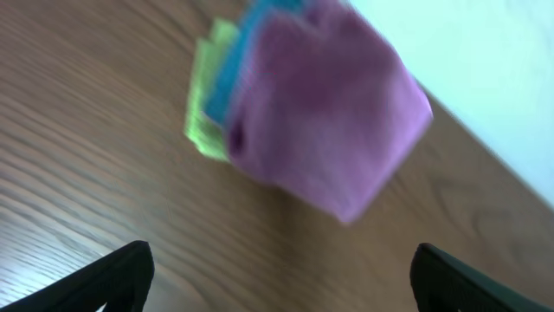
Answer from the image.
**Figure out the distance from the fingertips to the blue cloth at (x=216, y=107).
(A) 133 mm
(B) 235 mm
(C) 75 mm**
(A)

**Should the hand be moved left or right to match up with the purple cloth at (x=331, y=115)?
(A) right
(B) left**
(A)

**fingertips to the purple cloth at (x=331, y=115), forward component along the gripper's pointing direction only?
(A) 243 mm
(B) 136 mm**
(B)

